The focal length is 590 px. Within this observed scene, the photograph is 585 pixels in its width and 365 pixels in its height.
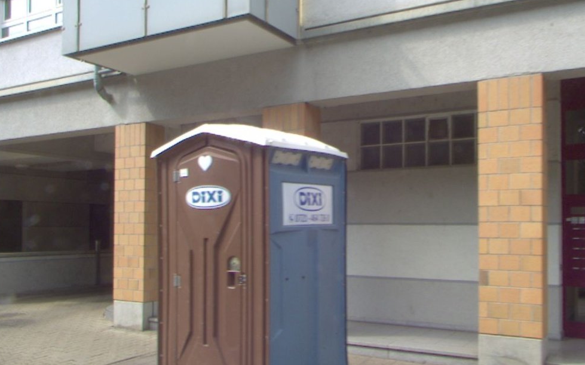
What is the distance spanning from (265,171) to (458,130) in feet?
13.2

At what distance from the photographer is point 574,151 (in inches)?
267

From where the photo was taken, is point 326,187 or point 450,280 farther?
point 450,280

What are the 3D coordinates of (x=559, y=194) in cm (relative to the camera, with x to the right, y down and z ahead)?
(302, 14, 660)

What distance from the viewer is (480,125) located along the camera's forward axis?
23.7 ft

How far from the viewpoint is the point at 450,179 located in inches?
286

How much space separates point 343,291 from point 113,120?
16.5 ft

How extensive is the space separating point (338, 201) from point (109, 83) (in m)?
5.15

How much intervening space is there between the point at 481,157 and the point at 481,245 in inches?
41.1

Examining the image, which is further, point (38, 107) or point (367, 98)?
point (38, 107)

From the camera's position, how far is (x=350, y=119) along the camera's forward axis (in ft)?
26.4

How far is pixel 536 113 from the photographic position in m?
5.55

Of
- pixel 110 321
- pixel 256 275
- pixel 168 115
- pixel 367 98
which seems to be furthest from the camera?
pixel 110 321

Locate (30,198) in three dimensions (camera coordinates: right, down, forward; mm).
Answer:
(-7394, 440, 16705)

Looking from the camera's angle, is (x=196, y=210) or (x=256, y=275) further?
(x=196, y=210)

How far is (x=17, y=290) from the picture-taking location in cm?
1136

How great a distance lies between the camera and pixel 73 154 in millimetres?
12583

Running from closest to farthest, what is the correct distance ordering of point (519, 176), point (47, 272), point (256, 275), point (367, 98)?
point (256, 275) < point (519, 176) < point (367, 98) < point (47, 272)

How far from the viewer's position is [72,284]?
490 inches

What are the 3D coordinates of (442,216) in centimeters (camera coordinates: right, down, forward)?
(187, 41, 729)

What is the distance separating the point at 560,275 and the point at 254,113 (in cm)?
410

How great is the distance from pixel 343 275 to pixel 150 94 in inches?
177

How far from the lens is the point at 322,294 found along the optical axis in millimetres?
4597
